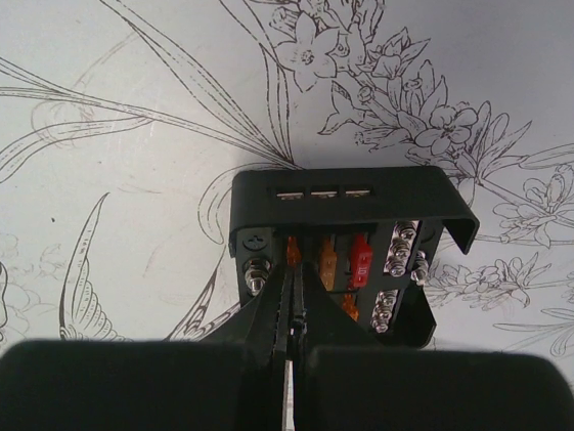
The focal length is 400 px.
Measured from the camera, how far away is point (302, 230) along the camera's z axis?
0.480 feet

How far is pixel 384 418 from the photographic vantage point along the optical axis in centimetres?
3.0

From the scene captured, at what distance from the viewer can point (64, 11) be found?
4.60 inches

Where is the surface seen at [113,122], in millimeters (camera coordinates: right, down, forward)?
(-60, -32, 139)

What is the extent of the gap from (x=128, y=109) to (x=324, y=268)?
89mm

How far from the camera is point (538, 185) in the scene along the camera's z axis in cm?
17.4

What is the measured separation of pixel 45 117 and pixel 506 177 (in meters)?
0.18

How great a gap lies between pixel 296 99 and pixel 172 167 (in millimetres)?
53

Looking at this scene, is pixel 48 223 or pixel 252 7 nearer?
pixel 252 7

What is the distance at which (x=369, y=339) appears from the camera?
7.9cm

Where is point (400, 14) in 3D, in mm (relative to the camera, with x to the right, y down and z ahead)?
(35, -62, 124)

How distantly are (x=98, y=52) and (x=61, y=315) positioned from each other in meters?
0.14

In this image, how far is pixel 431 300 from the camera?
0.22m

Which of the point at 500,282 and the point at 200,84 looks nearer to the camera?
the point at 200,84

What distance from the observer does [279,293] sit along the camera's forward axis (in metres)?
0.11

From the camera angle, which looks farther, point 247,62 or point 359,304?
point 359,304

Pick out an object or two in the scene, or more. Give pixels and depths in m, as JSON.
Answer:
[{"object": "fuse box", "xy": [376, 269], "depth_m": 0.155}]

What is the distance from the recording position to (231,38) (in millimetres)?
125
